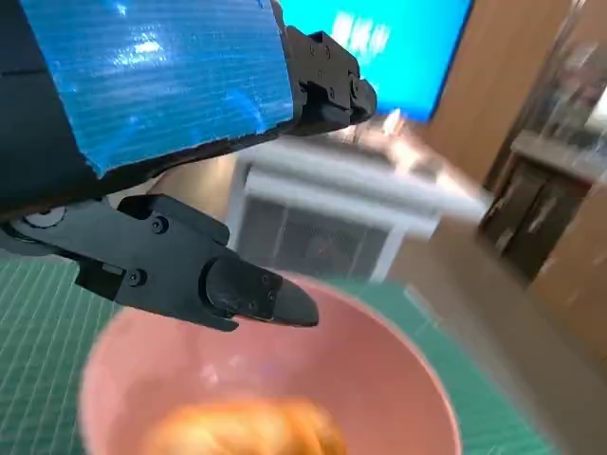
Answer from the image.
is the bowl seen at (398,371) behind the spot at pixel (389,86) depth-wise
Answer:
no
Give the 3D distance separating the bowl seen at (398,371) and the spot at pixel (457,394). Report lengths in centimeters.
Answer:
15 centimeters
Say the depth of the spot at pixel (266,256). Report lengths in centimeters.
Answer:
128 centimeters
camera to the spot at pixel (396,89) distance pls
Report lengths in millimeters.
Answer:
992 millimeters
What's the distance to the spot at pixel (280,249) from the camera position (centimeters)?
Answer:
127 centimeters
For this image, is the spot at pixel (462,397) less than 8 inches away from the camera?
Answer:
no
